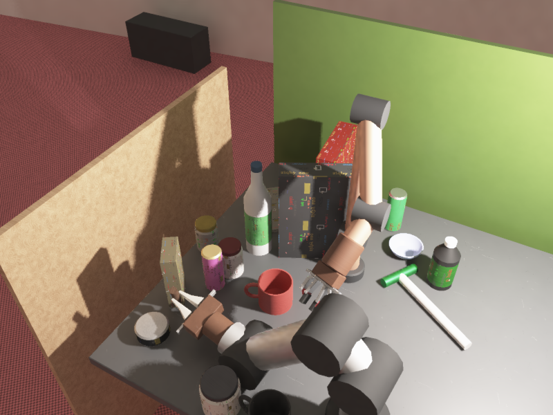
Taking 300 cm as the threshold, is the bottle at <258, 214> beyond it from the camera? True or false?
False

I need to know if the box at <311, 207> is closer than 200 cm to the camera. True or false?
True

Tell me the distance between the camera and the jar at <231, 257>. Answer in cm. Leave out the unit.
140

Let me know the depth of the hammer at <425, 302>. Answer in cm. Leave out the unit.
137

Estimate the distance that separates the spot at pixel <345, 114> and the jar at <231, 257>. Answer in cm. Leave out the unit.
59

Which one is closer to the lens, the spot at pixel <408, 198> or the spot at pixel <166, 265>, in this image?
spot at pixel <166, 265>

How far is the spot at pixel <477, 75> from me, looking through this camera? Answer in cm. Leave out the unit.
137

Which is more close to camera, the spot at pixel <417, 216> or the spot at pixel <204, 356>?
spot at pixel <204, 356>

